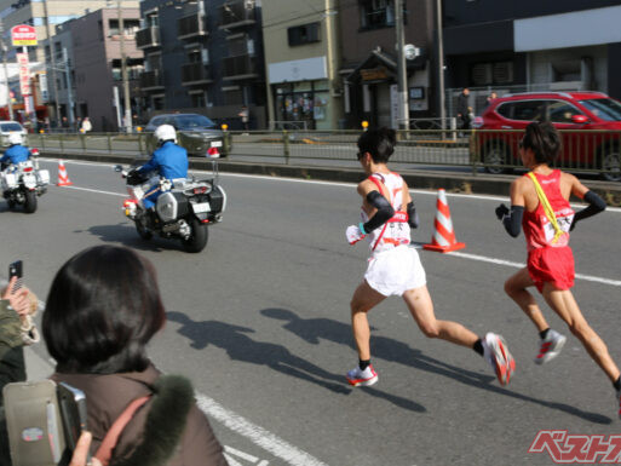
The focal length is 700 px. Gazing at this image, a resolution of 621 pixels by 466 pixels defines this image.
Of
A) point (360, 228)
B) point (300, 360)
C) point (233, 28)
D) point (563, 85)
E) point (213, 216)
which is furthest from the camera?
point (233, 28)

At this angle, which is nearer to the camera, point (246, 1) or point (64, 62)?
point (246, 1)

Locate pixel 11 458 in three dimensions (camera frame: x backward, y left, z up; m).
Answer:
(-1.68, 0.71, -0.54)

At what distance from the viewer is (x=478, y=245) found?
8488 millimetres

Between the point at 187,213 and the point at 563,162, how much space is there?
7.00 meters

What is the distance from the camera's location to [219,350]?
5368mm

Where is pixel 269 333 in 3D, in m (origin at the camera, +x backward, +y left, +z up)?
(-5.67, 0.33, -0.81)

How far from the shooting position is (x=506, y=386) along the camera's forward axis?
4.34 metres

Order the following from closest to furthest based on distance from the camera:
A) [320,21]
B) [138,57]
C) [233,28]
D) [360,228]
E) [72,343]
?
[72,343] < [360,228] < [320,21] < [233,28] < [138,57]

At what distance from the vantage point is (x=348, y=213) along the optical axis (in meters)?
11.2

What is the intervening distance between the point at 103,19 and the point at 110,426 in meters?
67.5

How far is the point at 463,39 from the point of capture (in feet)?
93.6

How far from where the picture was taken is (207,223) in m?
8.91

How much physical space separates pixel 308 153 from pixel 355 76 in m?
18.8

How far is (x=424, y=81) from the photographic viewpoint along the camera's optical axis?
31.3 m

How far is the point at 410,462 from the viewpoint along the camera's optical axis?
350 centimetres

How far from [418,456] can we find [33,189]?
11286 mm

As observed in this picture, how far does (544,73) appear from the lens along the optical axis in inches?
1061

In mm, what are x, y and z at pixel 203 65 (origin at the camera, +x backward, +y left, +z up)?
(-48077, 7299, 11448)

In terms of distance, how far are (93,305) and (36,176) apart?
12.6 m

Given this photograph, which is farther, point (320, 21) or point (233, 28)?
point (233, 28)

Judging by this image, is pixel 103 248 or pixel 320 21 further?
pixel 320 21

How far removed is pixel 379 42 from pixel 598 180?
924 inches
